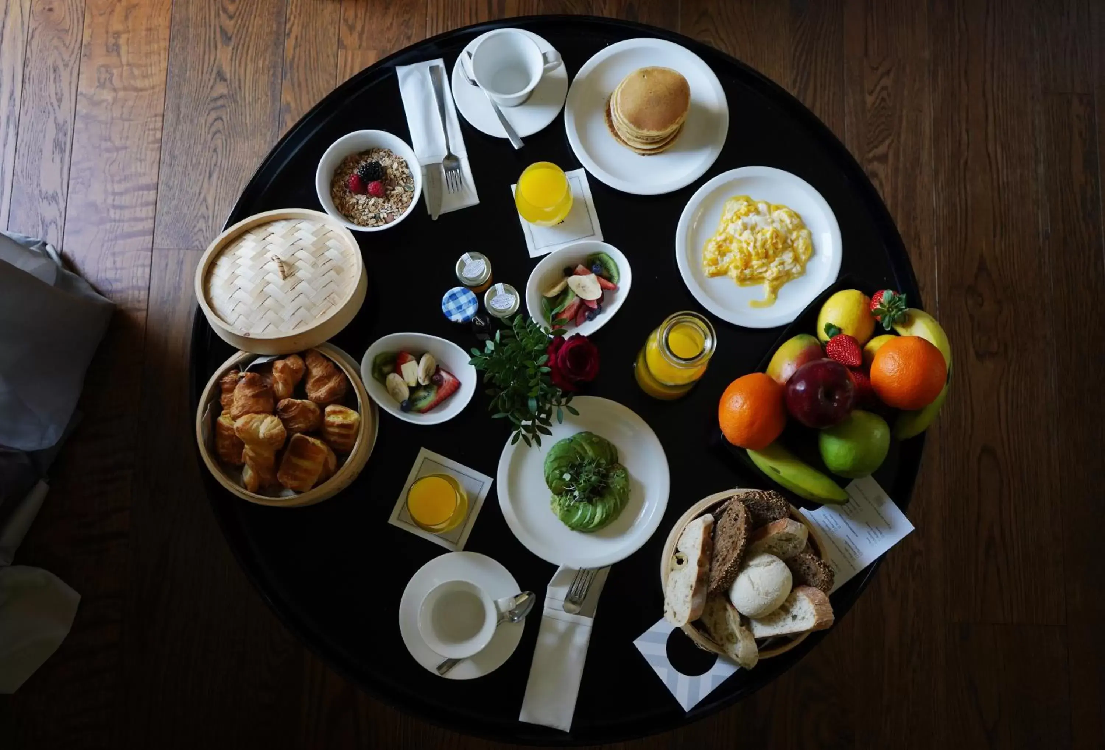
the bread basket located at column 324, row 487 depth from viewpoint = 3.8 feet
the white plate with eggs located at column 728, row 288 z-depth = 4.3 feet
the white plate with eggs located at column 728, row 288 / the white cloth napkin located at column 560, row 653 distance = 1.8 feet
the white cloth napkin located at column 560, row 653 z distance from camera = 3.9 feet
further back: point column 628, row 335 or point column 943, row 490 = point column 943, row 490
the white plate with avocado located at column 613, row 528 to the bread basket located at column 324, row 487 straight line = 1.2 feet
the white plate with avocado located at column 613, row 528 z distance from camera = 4.0 feet
